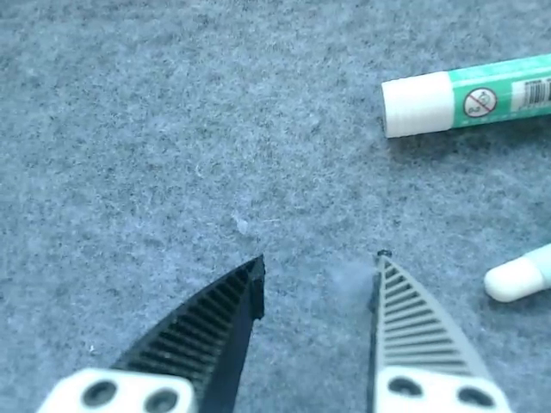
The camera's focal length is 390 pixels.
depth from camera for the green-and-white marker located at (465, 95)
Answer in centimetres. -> Roughly 12.7 cm from the viewpoint.
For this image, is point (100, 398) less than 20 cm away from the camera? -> Yep
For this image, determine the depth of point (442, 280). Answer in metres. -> Looks like 0.134 m.
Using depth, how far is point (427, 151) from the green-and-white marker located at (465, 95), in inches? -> Straight line: 0.9 in.
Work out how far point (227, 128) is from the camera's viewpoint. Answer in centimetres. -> About 16.0 cm from the camera.
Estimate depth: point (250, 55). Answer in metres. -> The camera is 0.161 m from point (250, 55).
